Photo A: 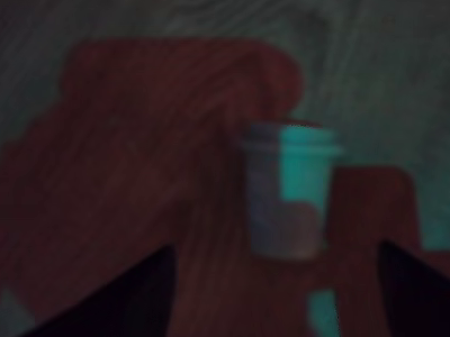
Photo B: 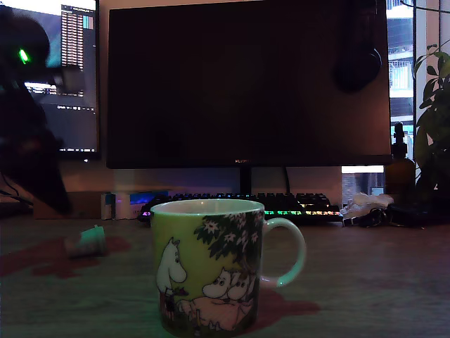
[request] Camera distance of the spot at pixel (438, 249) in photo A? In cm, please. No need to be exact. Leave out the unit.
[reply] 18
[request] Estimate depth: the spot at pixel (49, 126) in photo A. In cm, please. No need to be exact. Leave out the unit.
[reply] 21
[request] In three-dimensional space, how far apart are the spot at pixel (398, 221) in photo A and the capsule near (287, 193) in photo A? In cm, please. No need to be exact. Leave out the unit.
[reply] 5
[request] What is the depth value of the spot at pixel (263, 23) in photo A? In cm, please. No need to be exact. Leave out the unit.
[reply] 20
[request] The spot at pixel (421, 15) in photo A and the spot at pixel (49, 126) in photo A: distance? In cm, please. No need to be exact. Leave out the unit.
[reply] 15
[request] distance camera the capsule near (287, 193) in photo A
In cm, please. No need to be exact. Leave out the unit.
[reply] 17
